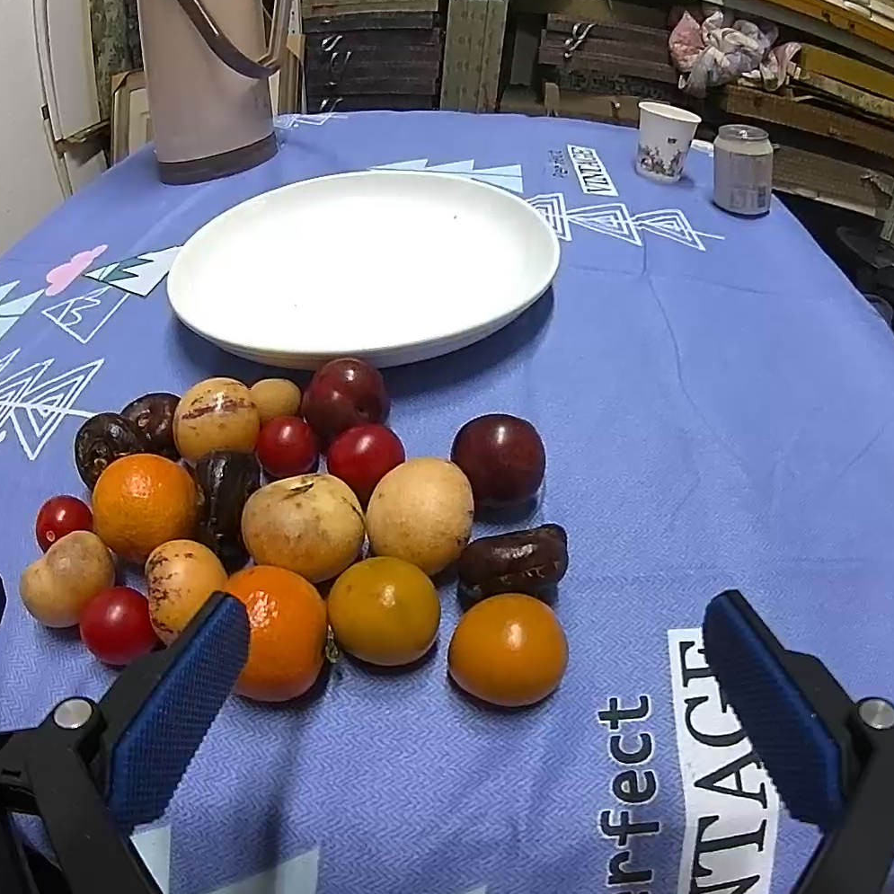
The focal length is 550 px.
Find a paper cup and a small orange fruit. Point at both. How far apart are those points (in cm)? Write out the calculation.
Paper cup: at (665, 142), depth ≈ 52.4 cm
Small orange fruit: at (508, 650), depth ≈ 16.2 cm
Difference across the image ≈ 44.8 cm
Depth difference = 52.4 - 16.2 = 36.2 cm
Straight-line distance = √(difference across the image² + depth difference²) = √(44.8² + 36.2²) = 57.6 cm
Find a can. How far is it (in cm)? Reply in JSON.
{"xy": [744, 172], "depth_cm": 46.9}
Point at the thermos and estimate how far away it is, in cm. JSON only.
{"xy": [209, 32], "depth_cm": 41.2}
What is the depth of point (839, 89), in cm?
101.7
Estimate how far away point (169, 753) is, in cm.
7.0
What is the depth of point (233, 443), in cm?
22.4
